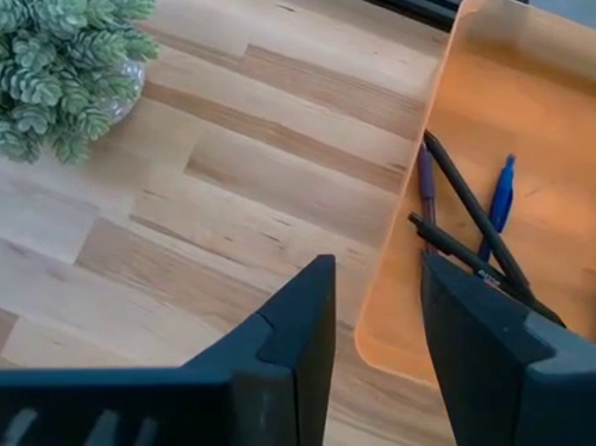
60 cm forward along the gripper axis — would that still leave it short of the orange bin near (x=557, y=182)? Nope
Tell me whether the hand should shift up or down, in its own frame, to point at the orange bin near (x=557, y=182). You'd move down.
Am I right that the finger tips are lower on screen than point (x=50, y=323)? Nope.
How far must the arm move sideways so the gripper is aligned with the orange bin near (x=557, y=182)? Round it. Maybe 16 cm to the right.
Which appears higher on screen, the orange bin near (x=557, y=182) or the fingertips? The orange bin near (x=557, y=182) is higher in the frame.
